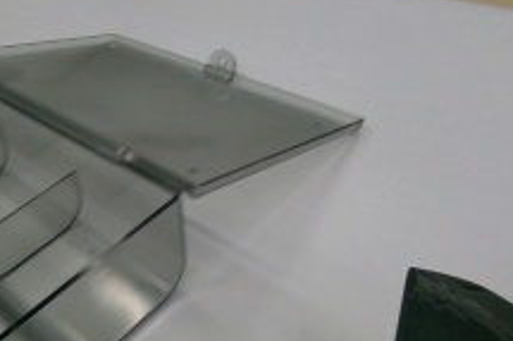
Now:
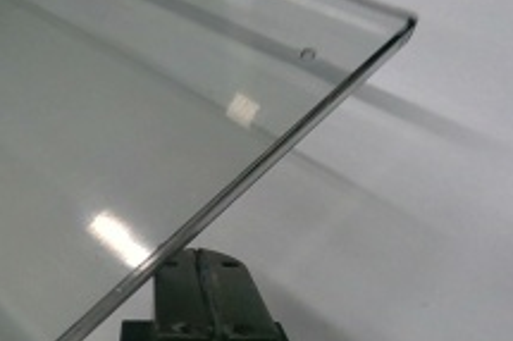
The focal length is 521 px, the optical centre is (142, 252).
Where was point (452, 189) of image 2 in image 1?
[409, 139]
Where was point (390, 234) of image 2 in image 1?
[378, 158]
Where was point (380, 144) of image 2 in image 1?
[369, 121]
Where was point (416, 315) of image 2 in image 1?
[395, 189]
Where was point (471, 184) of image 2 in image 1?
[419, 137]
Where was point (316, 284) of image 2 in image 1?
[340, 179]
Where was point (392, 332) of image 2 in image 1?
[383, 196]
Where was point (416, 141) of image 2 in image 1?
[388, 120]
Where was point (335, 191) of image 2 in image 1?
[346, 141]
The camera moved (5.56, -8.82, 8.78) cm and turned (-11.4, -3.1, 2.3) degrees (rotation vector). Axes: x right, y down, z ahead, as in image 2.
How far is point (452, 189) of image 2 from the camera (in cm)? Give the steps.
Match in image 1: (409, 139)
Lens distortion: small
With the camera's turn undone = (409, 139) rotated by (11.4, 3.1, -2.3) degrees = (459, 6)
Parallax in y = 6 − 189 = -183 px
Pixels from centre = 6 − 252 = -246 px
Depth = (focal length × move down − pixels from centre × move ahead) ÷ parallax = (521 × (-8.82) − (-246) × 8.78) ÷ (-183) = (-4595.22 − (-2159.88)) ÷ (-183) = -2435.34 ÷ (-183) = 13.3 cm
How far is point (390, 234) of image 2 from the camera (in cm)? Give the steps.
Match in image 1: (378, 158)
Lens distortion: small
With the camera's turn undone = (378, 158) rotated by (11.4, 3.1, -2.3) degrees = (422, 30)
Parallax in y = 30 − 234 = -204 px
Pixels from centre = 30 − 252 = -222 px
Depth = (focal length × move down − pixels from centre × move ahead) ÷ parallax = (521 × (-8.82) − (-222) × 8.78) ÷ (-204) = (-4595.22 − (-1949.16)) ÷ (-204) = -2646.06 ÷ (-204) = 13.0 cm
